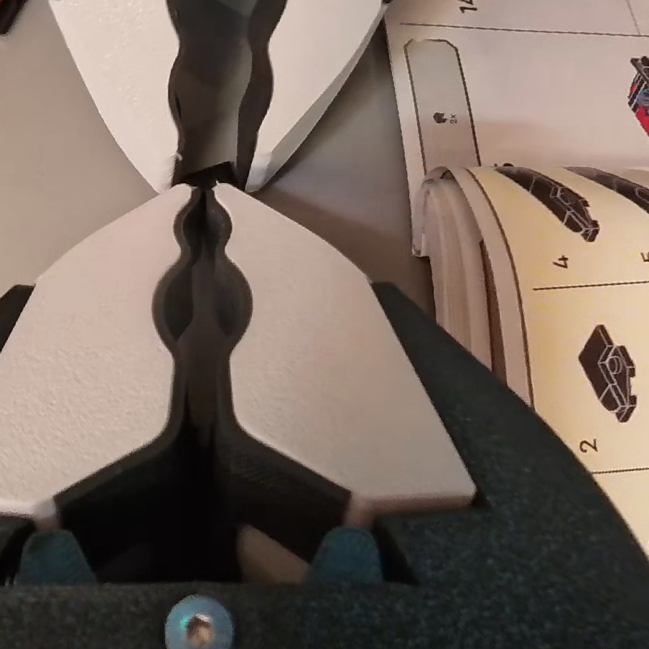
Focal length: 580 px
i need the depth for the spot at pixel <54, 286>
I need it in millimetres.
Answer: 88 mm.
Along the viewing direction, how far away is the spot at pixel <528, 607> in millimetres?
Answer: 65 mm.
Compare the depth of the spot at pixel <36, 26> and the spot at pixel <637, 38>. Which is farther?
Answer: The spot at pixel <637, 38>.
